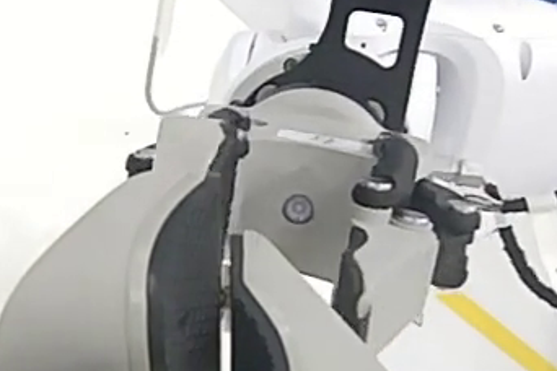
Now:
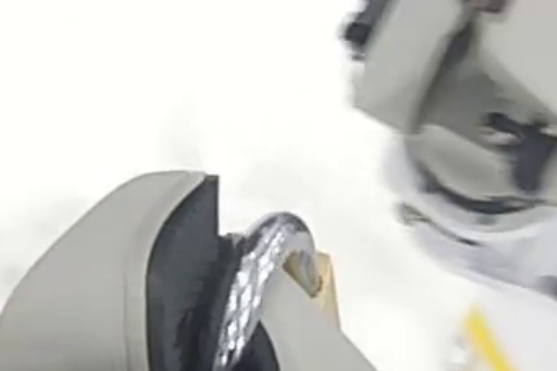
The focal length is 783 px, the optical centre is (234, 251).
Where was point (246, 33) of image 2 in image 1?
[44, 26]
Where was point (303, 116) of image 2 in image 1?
[127, 87]
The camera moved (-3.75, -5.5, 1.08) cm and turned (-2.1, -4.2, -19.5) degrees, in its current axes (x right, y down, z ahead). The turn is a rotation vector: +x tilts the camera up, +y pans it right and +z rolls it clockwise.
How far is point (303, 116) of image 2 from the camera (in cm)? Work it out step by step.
Match in image 1: (127, 87)
Lens distortion: small
Without the rotation = (127, 87) rotated by (2.1, 4.2, 19.5) degrees = (249, 41)
Disparity in y = 41 - 116 = -75 px
Pixels from centre = 41 - 251 = -210 px
Depth = (focal length * move down - pixels from centre * move ahead) / disparity = (783 * (-5.5) - (-210) * 1.08) / (-75) = (-4306.5 - (-226.8)) / (-75) = -4079.7 / (-75) = 54.4 cm
